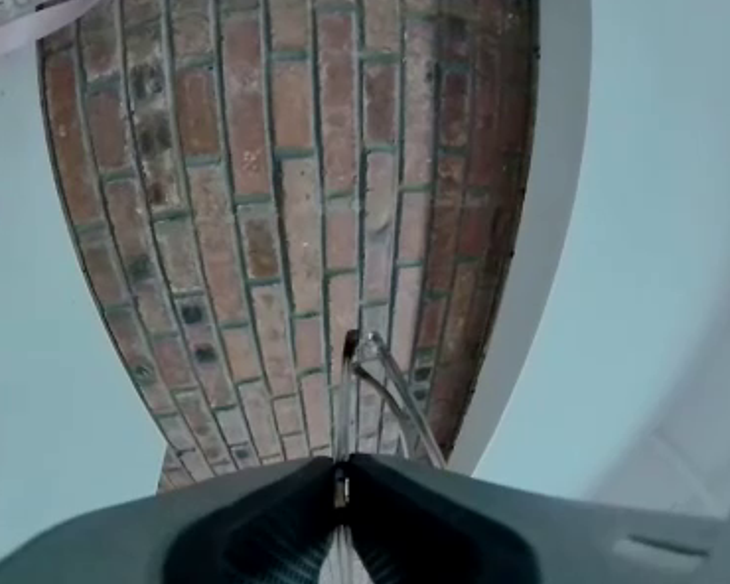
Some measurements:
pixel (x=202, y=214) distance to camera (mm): 368
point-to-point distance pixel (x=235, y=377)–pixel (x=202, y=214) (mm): 295
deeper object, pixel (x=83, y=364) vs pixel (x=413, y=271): pixel (x=413, y=271)
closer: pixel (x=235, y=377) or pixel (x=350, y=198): pixel (x=350, y=198)
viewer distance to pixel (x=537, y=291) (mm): 445
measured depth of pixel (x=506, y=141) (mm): 458
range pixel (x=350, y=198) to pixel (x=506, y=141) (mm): 286
